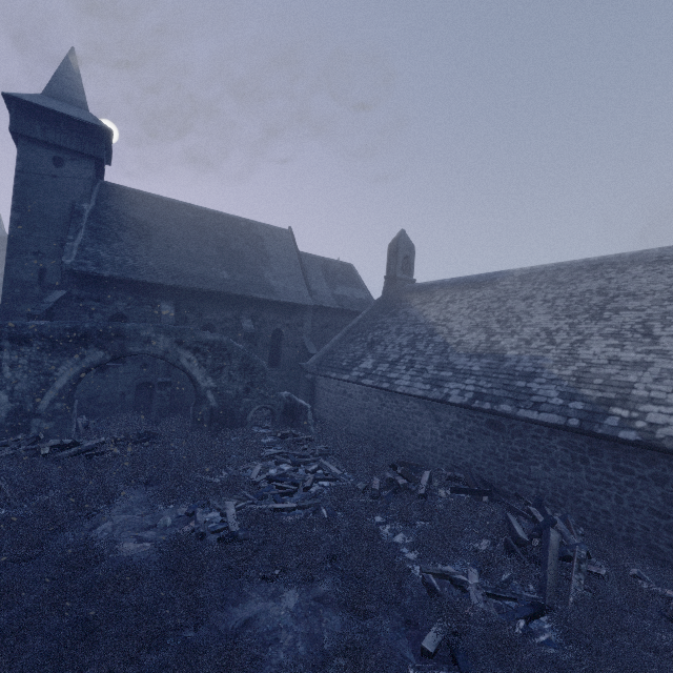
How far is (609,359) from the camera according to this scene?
990 centimetres

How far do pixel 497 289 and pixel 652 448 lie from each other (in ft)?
33.9

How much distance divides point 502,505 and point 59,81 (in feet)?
94.1

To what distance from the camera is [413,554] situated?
7430 mm

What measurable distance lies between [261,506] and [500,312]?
12.2 meters

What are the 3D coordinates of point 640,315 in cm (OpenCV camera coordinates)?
(963, -65, 1065)

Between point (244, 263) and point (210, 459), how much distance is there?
44.6 feet

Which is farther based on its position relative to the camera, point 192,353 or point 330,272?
point 330,272

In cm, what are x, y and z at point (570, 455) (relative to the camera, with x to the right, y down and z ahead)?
(625, 319, 898)

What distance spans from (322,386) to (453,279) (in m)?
10.1

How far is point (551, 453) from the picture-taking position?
9367 mm

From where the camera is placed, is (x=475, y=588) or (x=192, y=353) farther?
(x=192, y=353)

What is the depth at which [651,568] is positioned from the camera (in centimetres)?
712

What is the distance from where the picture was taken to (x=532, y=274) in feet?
52.9

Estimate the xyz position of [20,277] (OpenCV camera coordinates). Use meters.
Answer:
(-15.67, -2.95, 16.69)

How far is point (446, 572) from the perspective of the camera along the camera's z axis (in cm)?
672

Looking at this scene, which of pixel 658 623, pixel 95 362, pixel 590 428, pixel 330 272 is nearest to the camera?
pixel 658 623

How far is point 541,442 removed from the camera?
962 centimetres

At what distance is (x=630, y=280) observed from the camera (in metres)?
12.3

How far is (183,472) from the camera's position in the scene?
32.5 ft

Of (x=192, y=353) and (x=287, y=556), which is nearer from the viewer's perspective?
(x=287, y=556)

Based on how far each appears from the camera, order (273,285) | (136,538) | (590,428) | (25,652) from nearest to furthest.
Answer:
1. (25,652)
2. (136,538)
3. (590,428)
4. (273,285)

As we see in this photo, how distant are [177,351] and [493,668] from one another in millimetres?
13873
